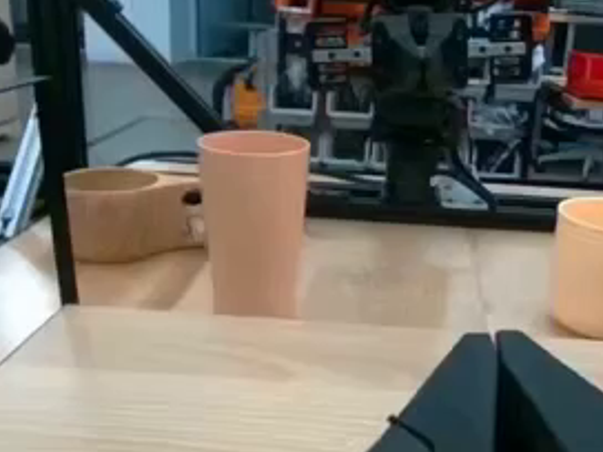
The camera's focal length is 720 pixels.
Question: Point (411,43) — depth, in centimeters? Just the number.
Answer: 56.0

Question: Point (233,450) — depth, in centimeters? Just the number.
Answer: 31.8

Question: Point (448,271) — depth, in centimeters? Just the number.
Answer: 62.8

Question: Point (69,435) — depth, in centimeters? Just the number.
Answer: 33.0

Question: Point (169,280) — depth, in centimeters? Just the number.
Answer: 60.8

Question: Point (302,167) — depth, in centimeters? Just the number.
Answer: 49.6

